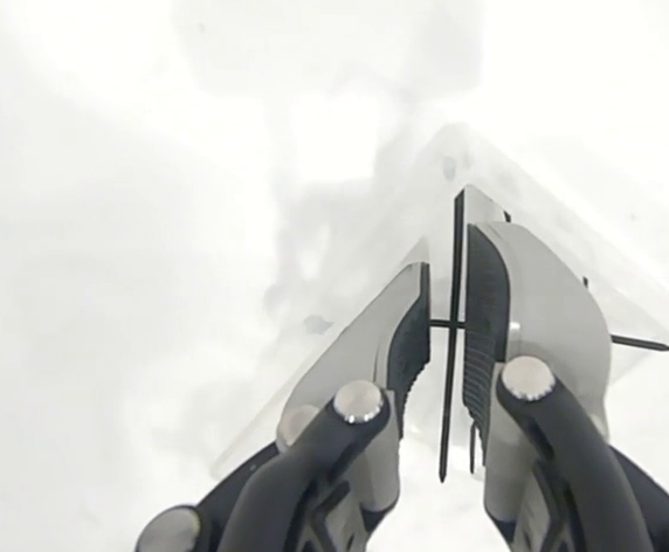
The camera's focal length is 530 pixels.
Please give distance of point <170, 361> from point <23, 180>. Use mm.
62 millimeters
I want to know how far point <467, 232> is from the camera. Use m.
0.121 meters
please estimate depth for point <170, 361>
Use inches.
6.8 inches
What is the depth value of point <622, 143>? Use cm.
11.3 centimeters
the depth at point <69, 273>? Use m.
0.164 meters
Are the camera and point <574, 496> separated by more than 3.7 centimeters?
yes
